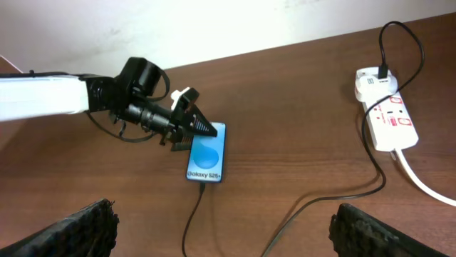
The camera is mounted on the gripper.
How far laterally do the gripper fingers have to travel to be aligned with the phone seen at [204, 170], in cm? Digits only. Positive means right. -4.7
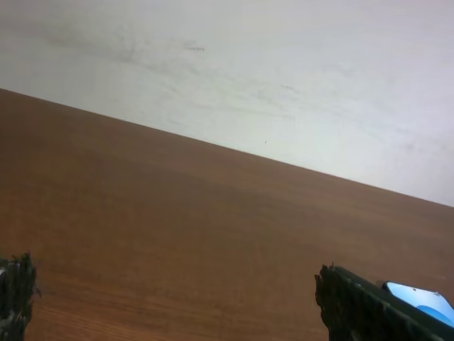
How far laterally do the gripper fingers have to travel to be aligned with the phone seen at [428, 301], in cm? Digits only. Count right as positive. 29.3
